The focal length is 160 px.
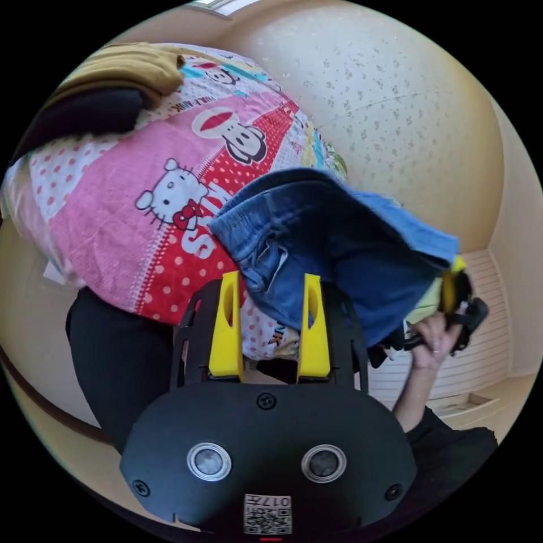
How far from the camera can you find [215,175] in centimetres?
20.0

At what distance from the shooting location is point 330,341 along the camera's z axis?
75 millimetres

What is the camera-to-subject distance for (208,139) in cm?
20.9

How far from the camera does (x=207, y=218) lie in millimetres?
177

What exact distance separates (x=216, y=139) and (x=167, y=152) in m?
0.133

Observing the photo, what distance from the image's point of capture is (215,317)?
84 millimetres

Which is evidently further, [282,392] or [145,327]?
[145,327]

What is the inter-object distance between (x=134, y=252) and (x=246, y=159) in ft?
0.915

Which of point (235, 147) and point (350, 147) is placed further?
point (350, 147)

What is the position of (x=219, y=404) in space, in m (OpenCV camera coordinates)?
(-0.019, 0.044, 0.044)

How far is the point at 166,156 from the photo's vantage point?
0.458 feet

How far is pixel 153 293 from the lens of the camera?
0.455 feet

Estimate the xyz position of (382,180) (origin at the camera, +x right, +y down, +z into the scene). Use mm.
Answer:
(1106, -991, 1241)

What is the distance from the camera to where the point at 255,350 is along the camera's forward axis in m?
0.234

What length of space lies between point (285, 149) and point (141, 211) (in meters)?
0.496

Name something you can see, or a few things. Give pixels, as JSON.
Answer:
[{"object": "blue pants", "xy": [317, 249]}, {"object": "black garment", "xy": [84, 113]}, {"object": "cartoon-print bedspread", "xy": [113, 214]}]

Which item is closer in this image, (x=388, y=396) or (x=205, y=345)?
(x=205, y=345)

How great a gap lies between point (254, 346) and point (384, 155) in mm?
1828
